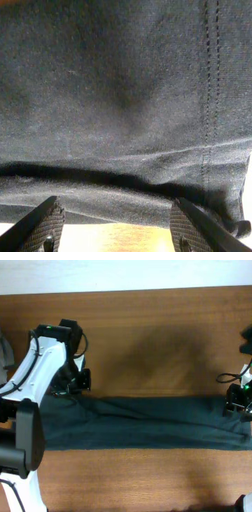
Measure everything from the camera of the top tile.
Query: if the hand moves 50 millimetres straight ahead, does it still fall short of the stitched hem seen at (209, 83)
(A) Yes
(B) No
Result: B
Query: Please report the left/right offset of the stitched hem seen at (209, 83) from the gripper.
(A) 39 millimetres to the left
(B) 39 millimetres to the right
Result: B
